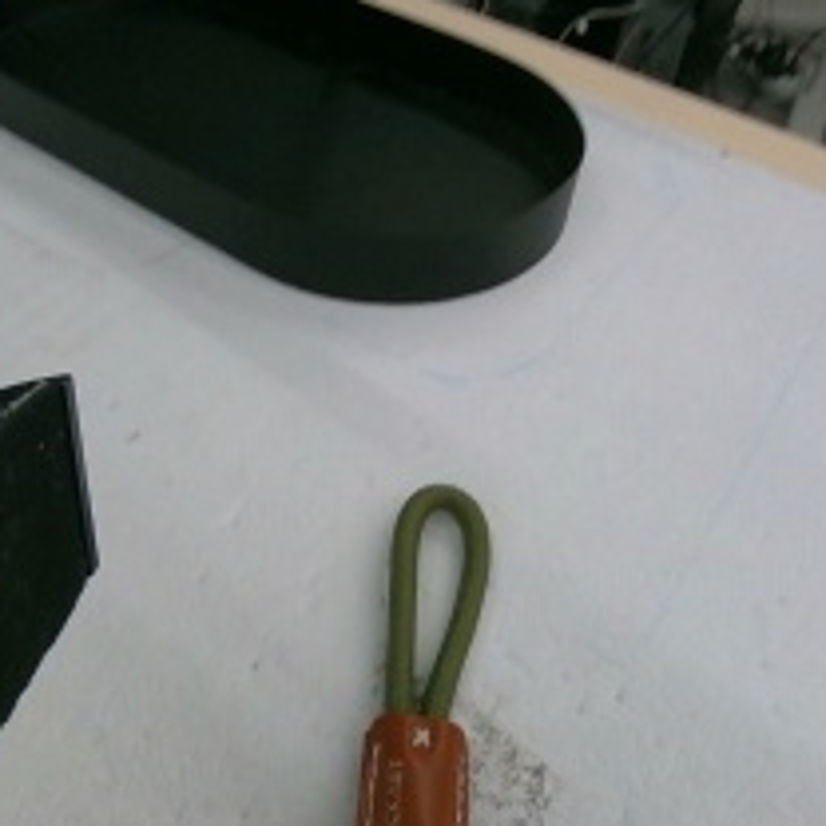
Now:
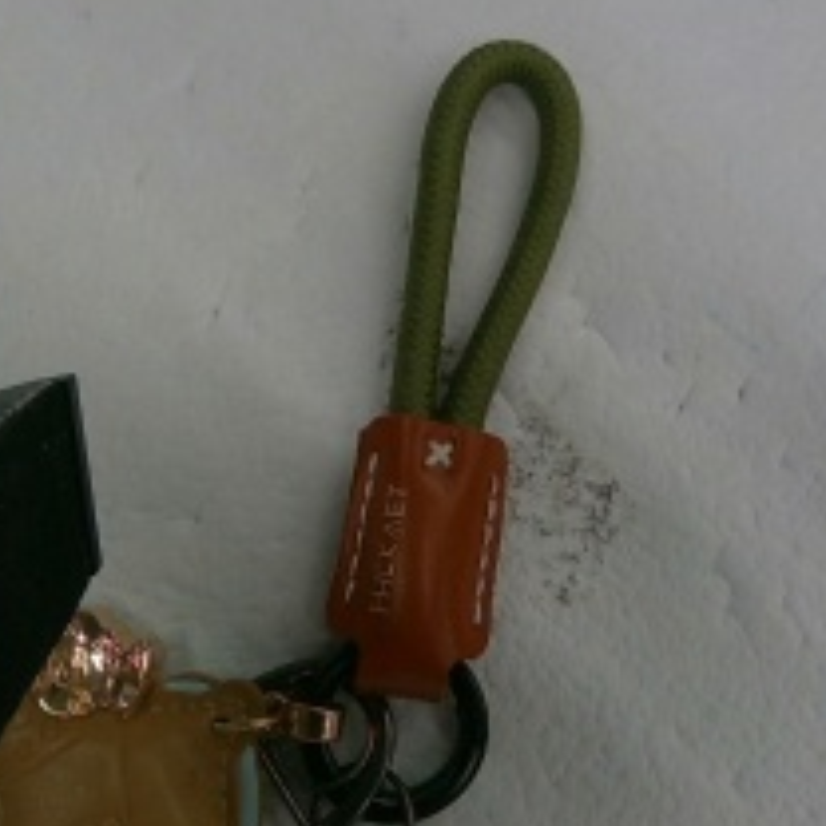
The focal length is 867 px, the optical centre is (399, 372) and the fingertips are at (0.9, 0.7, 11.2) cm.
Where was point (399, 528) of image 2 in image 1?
[398, 790]
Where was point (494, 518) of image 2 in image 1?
[463, 785]
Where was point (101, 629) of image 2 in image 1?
out of view
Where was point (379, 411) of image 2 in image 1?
[377, 716]
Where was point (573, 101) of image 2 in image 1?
[482, 517]
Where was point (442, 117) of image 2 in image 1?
[401, 529]
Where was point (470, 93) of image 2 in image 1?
[418, 514]
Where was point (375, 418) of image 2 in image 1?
[375, 720]
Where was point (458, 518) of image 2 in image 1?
[438, 784]
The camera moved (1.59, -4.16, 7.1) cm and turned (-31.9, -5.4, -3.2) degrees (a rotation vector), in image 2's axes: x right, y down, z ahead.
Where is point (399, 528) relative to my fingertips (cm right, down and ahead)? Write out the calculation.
In image 1: (398, 790)
Lens distortion: small
Without the rotation = (398, 790) rotated by (31.9, 5.4, 3.2) degrees = (470, 280)
Disparity in y = 280 - 528 = -248 px
Pixels from centre = 280 - 372 = -92 px
Depth = (focal length * move down - pixels from centre * move ahead) / disparity = (867 * (-4.16) - (-92) * 7.1) / (-248) = (-3606.72 - (-653.2)) / (-248) = -2953.52 / (-248) = 11.9 cm
Right of the camera = (x - centre x) * depth / focal length = (399 - 399) * 11.9 / 867 = 0.0 cm
Down from the camera = (y - centre y) * depth / focal length = (528 - 372) * 11.9 / 867 = 2.1 cm
From the fingertips = (right, down, depth) - fingertips = (0.0, 2.1, 11.9) - (0.9, 0.7, 11.2) = (-0.9, 1.4, 0.7) cm
Between the fingers? maybe
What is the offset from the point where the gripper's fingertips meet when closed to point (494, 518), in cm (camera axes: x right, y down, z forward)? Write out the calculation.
In image 1: (463, 785)
Lens distortion: small
Without the rotation = (463, 785) rotated by (31.9, 5.4, 3.2) degrees = (530, 280)
Disparity in y = 280 - 518 = -238 px
Pixels from centre = 280 - 372 = -92 px
Depth = (focal length * move down - pixels from centre * move ahead) / disparity = (867 * (-4.16) - (-92) * 7.1) / (-238) = (-3606.72 - (-653.2)) / (-238) = -2953.52 / (-238) = 12.4 cm
Right of the camera = (x - centre x) * depth / focal length = (494 - 399) * 12.4 / 867 = 1.4 cm
Down from the camera = (y - centre y) * depth / focal length = (518 - 372) * 12.4 / 867 = 2.1 cm
From the fingertips = (right, down, depth) - fingertips = (1.4, 2.1, 12.4) - (0.9, 0.7, 11.2) = (0.5, 1.4, 1.2) cm
Between the fingers? maybe
